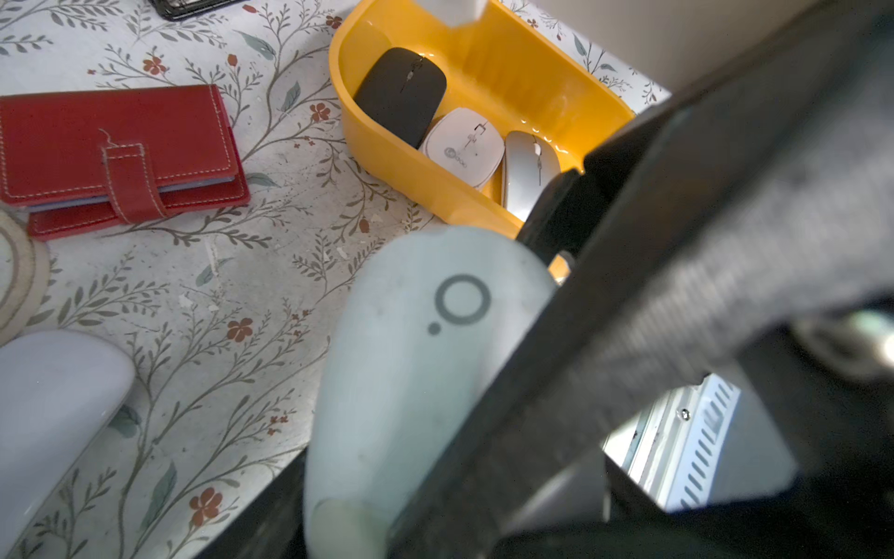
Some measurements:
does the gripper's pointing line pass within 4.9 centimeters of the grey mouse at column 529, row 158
No
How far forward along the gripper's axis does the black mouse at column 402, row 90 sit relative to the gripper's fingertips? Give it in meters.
Roughly 0.217 meters.
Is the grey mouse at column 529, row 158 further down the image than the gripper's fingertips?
No.
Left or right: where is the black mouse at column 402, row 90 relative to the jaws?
Left for the black mouse at column 402, row 90.
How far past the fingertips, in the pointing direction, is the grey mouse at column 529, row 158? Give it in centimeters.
Looks like 22.0 centimeters.
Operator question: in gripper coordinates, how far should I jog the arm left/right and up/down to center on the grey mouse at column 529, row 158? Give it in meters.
The sideways and vertical offset from the gripper's axis to the grey mouse at column 529, row 158 is 0.071 meters to the right and 0.053 meters up.
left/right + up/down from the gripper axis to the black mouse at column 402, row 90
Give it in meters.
The gripper should go 0.034 meters to the left and 0.100 meters up.
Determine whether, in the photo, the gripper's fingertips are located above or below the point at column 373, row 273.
In the photo, the gripper's fingertips are below the point at column 373, row 273.
